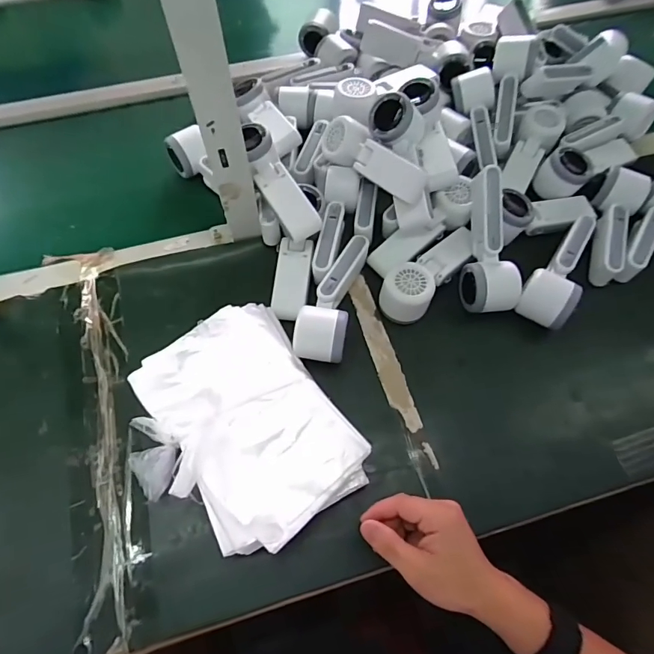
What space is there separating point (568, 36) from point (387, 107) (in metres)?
0.347

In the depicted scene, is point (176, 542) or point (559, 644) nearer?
point (559, 644)

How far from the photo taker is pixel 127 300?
53.2 cm

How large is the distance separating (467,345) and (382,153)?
0.272 m

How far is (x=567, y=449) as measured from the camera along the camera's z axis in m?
0.500

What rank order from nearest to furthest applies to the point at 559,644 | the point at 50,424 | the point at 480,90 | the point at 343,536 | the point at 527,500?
the point at 559,644, the point at 343,536, the point at 50,424, the point at 527,500, the point at 480,90

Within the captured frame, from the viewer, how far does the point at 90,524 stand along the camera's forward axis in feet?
1.431

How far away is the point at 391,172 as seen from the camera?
1.741 ft

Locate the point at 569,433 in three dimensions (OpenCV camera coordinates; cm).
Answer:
(26.9, 11.9, 49.5)

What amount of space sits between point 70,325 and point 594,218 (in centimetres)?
65.8

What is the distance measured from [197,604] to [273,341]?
0.843 ft

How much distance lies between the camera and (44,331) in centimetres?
52.7

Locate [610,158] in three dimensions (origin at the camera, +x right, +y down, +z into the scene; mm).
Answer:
(389, -232, 611)

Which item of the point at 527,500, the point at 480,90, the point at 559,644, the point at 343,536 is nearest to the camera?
the point at 559,644

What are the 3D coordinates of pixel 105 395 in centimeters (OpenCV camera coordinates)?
(-24.2, 7.5, 48.6)

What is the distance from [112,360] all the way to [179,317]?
86 mm

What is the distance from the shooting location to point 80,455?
462 millimetres

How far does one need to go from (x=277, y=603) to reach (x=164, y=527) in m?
0.129

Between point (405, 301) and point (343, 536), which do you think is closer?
point (343, 536)

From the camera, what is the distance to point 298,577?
0.420 meters

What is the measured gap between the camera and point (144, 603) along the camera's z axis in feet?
1.327

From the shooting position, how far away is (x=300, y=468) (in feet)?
1.381
